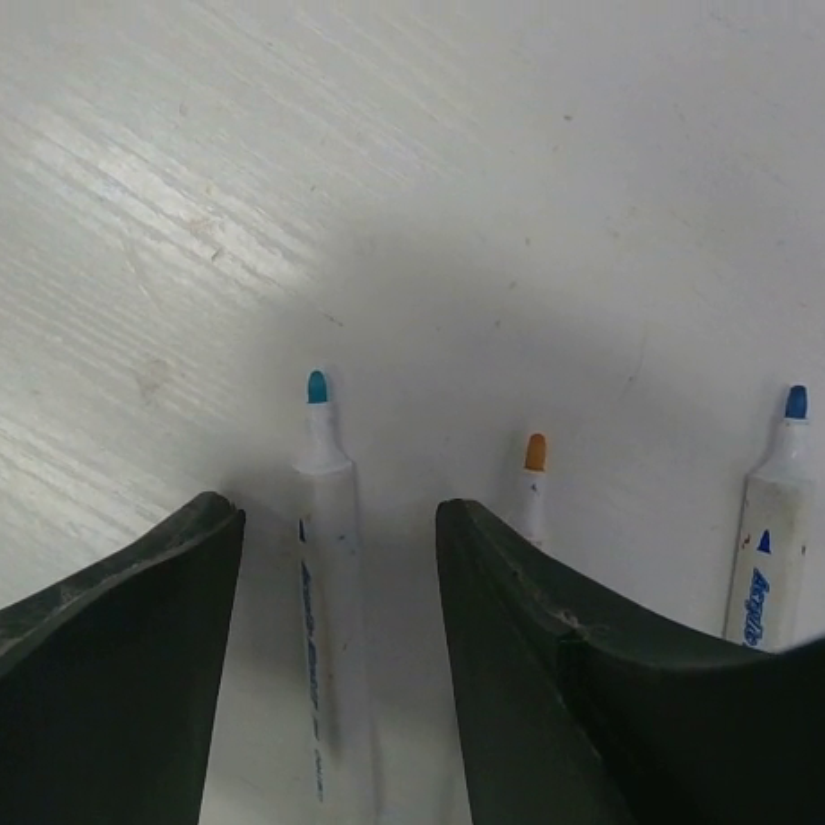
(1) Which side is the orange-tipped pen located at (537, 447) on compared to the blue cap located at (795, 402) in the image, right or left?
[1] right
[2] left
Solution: 2
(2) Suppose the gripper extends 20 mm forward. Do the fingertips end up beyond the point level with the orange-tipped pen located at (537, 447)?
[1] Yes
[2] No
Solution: 1
